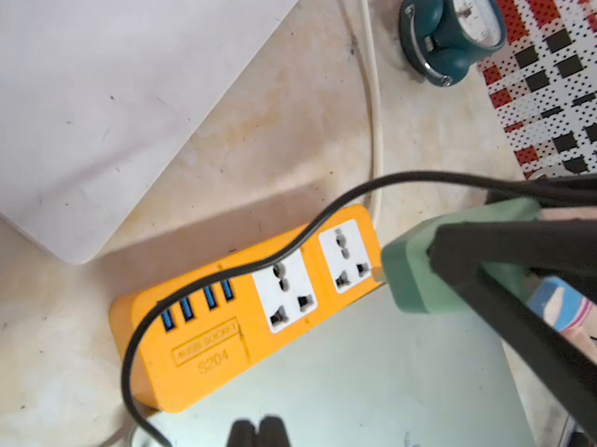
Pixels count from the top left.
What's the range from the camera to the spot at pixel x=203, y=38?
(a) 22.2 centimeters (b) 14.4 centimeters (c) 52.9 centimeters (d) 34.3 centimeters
a
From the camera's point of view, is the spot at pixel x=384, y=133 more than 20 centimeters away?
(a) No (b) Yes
b
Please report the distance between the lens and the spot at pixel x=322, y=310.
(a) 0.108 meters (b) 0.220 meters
b
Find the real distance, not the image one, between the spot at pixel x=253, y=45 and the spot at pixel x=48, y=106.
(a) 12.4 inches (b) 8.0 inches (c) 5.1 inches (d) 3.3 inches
c
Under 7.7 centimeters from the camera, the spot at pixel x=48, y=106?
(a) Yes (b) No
b
